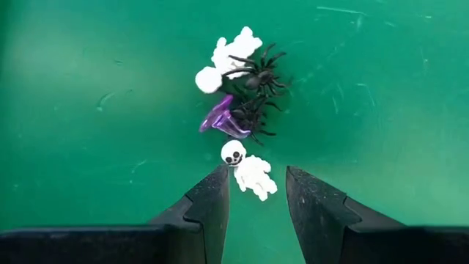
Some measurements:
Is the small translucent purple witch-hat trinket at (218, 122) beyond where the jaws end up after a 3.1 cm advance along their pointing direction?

No.

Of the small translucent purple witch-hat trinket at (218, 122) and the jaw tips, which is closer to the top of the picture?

The small translucent purple witch-hat trinket at (218, 122).

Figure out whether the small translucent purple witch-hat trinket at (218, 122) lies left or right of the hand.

Left.

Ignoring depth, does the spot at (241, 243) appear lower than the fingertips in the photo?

Yes.

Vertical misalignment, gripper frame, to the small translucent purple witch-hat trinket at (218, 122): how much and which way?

2.0 cm up.

